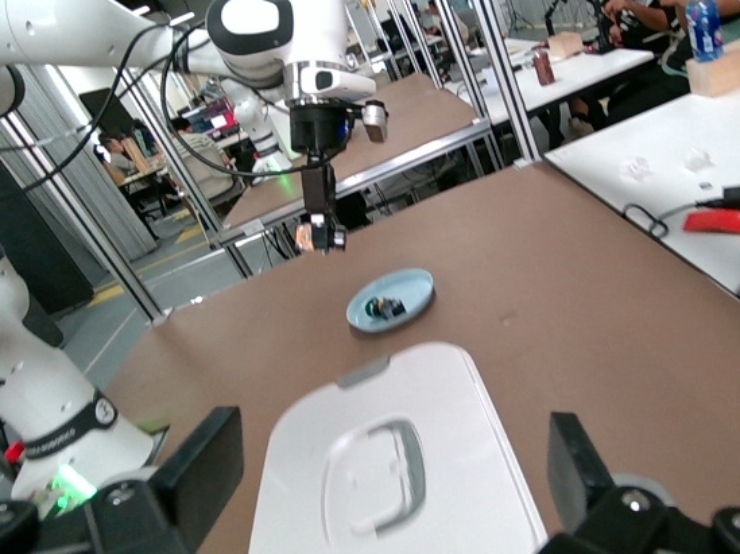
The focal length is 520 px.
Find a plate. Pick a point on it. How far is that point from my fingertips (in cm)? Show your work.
Where the fingertips would meet: pixel (400, 422), depth: about 16.4 cm
Plate: pixel (409, 285), depth: about 106.8 cm
Forward = object depth - fingertip depth = 106.8 - 16.4 = 90.4 cm
Right of the fingertips: about -4.1 cm
Down from the fingertips: about 4.7 cm
Straight-line distance = sqrt(forward^2 + right^2 + down^2) = sqrt(90.4^2 + (-4.1)^2 + 4.7^2) = 90.6 cm
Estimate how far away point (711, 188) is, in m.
0.978
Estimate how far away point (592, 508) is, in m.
0.112
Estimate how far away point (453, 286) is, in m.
1.015
